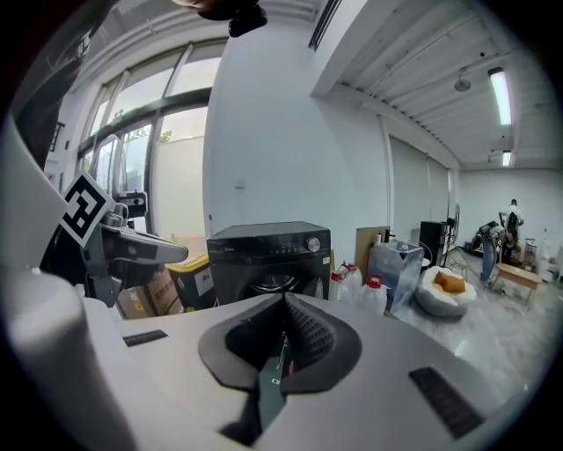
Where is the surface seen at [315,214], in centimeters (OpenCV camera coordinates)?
(33.7, -12.5, 144.6)

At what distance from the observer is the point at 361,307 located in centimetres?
84.7

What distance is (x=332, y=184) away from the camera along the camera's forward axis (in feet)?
4.748

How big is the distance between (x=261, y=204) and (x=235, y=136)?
78.2cm

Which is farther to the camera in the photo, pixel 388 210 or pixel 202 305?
pixel 388 210

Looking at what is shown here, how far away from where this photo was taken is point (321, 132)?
1353 millimetres

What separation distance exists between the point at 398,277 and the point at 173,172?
2.991 meters

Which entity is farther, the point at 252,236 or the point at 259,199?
the point at 259,199

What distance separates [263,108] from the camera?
3.939 ft

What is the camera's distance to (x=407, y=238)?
2.041m

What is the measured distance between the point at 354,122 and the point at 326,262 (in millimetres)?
1913

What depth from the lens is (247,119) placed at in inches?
46.84

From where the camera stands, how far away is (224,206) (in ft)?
4.146

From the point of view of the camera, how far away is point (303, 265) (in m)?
0.635

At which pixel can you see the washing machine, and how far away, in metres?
(267,256), 0.595 metres

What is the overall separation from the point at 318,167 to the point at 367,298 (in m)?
1.341

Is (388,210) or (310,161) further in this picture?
(388,210)

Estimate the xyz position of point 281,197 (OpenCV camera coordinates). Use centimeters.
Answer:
(-3.1, -29.1, 135.8)
